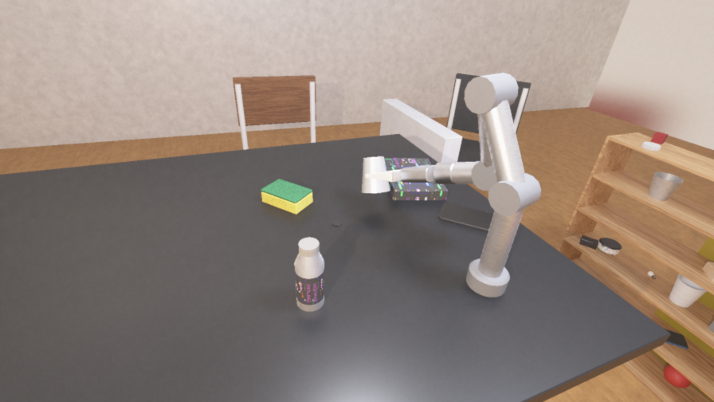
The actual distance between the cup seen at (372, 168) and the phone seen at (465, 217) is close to 242 mm.
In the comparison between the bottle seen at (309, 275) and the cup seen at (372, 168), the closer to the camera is the bottle.
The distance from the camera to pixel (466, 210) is 824 mm.
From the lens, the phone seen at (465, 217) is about 801 mm away.
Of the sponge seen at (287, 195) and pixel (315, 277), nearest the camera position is pixel (315, 277).
